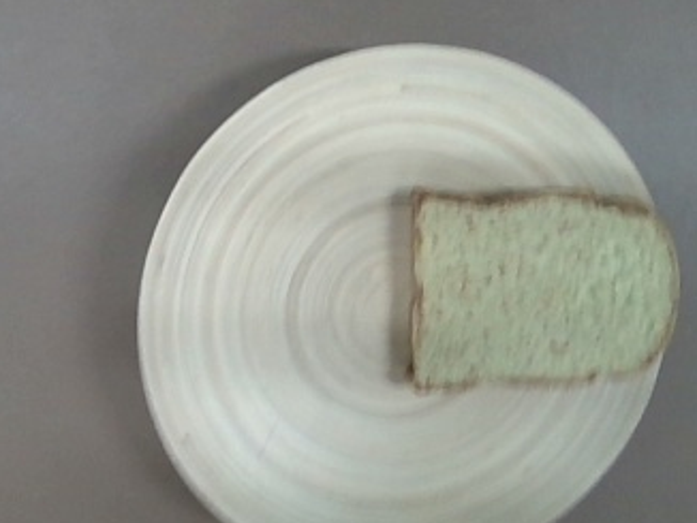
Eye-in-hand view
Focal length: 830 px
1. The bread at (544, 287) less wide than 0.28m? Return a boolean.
True
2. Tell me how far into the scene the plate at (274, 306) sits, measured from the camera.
I'd estimate 48.0cm.
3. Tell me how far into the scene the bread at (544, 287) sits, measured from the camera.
That's 46.3cm.
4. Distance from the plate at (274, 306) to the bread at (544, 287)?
Best guess: 15.2cm.
